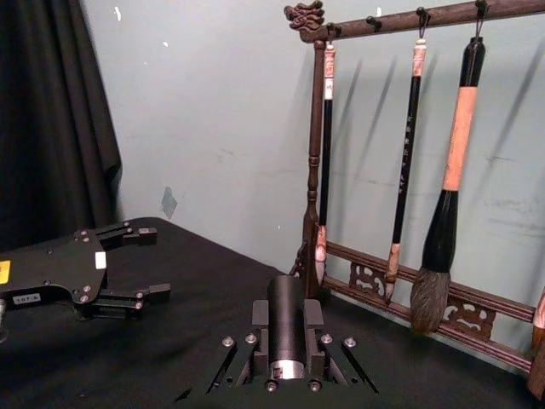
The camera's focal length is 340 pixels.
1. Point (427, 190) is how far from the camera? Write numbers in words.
Thirty-six centimetres
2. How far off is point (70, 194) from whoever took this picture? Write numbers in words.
Eighty-eight centimetres
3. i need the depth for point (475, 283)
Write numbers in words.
Thirty-five centimetres
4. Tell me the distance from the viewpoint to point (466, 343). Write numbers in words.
Thirty-one centimetres
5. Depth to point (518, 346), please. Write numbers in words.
Thirty-three centimetres
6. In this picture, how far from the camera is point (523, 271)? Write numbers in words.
Thirty-two centimetres
